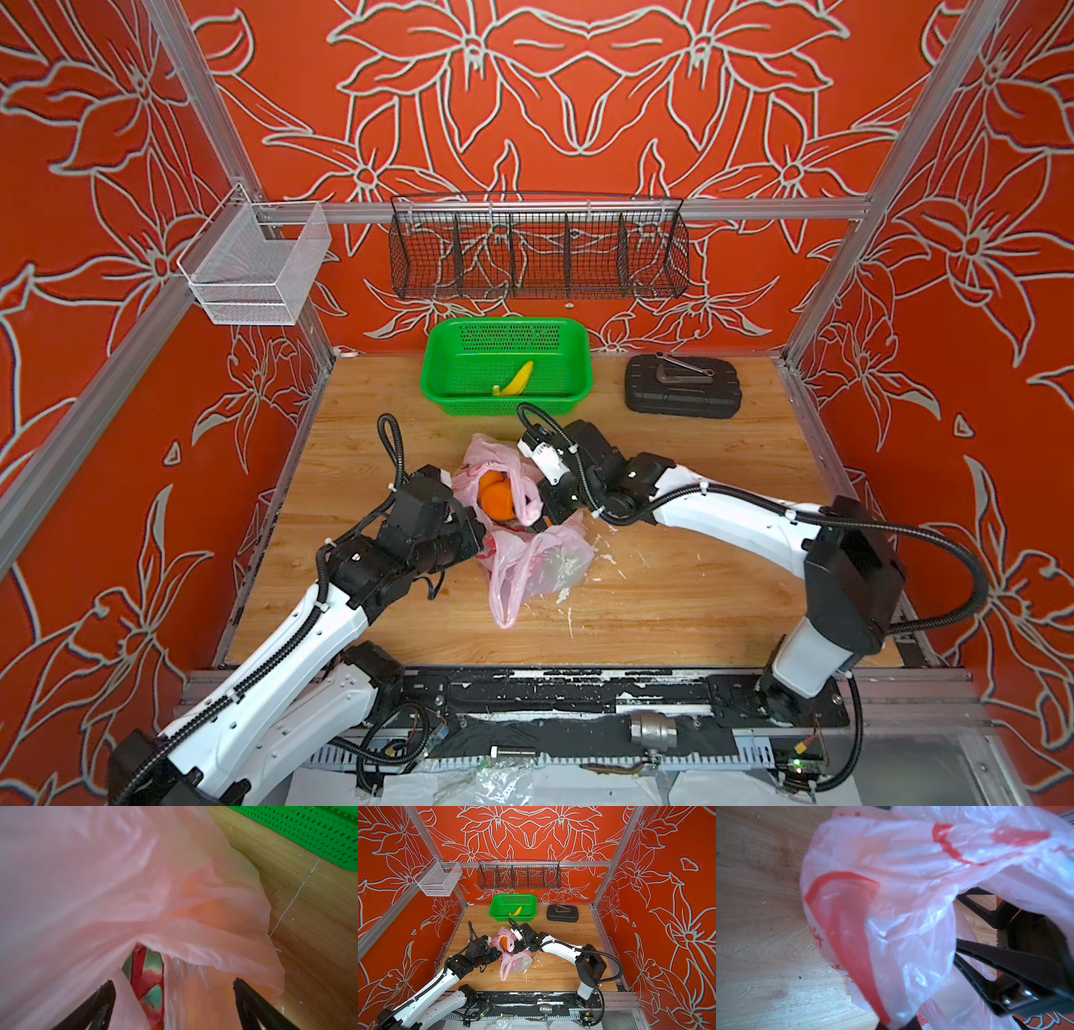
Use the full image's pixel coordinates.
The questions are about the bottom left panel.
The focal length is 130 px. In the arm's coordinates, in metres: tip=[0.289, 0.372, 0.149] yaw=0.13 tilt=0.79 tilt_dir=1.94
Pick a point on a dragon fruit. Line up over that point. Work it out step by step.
Dragon fruit: pixel (147, 980)
Spot straight below the gripper: (191, 968)
Offset right in the image ≈ -0.043 m
Offset up in the image ≈ -0.006 m
Image right, in the arm's axes = (cos(yaw), sin(yaw)) = (cos(0.13), sin(0.13)) = (0.992, 0.130)
Image up, in the arm's axes = (-sin(yaw), cos(yaw)) = (-0.130, 0.992)
Move = offset right × image right + offset up × image up = -0.043 × (0.992, 0.130) + (-0.006) × (-0.130, 0.992) = (-0.042, -0.012) m
New position = tip + move = (0.289, 0.372) + (-0.042, -0.012) = (0.247, 0.360) m
Distance to move = √((-0.042)² + (-0.012)²) = 0.044 m
Already lined up (within 0.02 m)? 0.044 ≥ 0.02, so no
